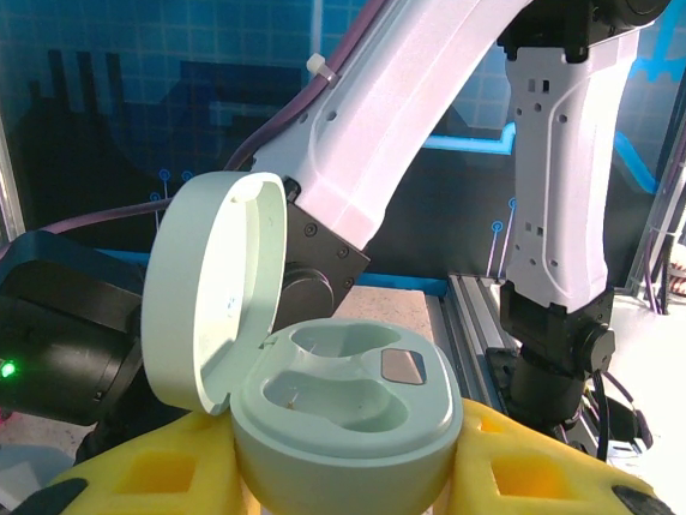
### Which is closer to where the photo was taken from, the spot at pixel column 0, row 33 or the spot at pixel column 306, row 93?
The spot at pixel column 306, row 93

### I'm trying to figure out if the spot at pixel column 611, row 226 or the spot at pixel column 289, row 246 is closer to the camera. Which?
The spot at pixel column 289, row 246

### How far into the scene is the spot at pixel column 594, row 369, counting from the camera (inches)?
15.1in

